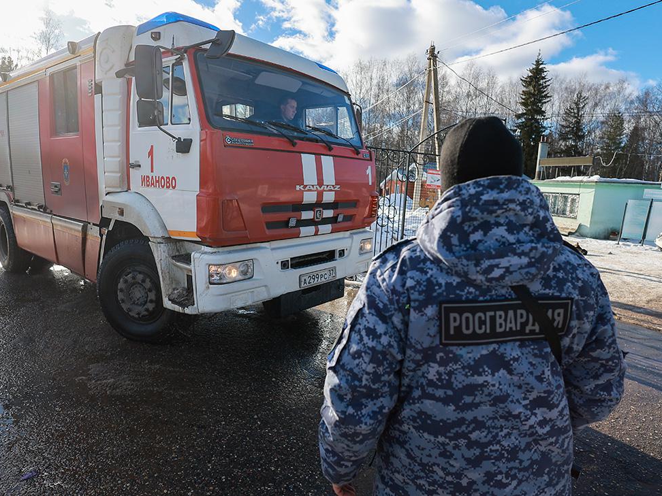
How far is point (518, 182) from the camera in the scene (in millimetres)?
1113

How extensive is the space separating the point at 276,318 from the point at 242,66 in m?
2.63

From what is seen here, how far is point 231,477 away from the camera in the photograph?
2.46 meters

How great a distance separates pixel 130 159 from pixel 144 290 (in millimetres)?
1269

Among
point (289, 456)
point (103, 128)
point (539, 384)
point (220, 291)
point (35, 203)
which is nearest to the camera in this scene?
point (539, 384)

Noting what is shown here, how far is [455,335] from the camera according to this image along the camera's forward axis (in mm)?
1125

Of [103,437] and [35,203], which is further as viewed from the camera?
[35,203]

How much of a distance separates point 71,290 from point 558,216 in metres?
19.6

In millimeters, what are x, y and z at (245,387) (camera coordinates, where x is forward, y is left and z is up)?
(3527, 724, -1182)

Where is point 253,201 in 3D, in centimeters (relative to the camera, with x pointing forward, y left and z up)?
(348, 65, 39)

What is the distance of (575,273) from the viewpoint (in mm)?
1201

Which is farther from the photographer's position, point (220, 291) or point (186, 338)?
point (186, 338)

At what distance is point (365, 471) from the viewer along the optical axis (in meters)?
2.58

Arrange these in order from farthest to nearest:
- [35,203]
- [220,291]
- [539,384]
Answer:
[35,203], [220,291], [539,384]

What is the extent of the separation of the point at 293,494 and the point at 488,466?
1560 mm

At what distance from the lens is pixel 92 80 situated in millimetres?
4270

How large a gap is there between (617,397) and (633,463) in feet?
6.39

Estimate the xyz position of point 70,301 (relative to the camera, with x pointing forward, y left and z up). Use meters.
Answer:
(5.64, 3.51, -0.73)

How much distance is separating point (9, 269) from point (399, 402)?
7873 millimetres

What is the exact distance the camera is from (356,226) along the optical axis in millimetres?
4630

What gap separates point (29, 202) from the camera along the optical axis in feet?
19.2

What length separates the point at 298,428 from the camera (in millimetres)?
2973

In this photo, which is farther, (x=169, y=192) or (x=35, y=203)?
(x=35, y=203)
